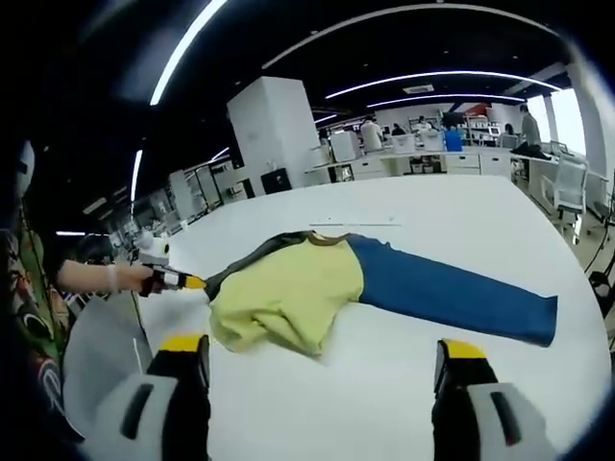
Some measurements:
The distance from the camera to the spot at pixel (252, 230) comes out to 30.1 inches.
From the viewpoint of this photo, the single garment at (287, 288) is 13.8 inches away.
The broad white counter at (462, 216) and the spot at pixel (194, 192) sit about 252.4 inches from each other.
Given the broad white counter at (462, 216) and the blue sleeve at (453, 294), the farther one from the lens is the broad white counter.
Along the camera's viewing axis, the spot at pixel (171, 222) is 164.2 inches out.
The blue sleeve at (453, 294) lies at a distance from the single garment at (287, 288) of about 10.6 inches.
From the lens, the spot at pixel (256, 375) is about 8.2 inches away.
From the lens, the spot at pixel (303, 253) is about 18.4 inches away.
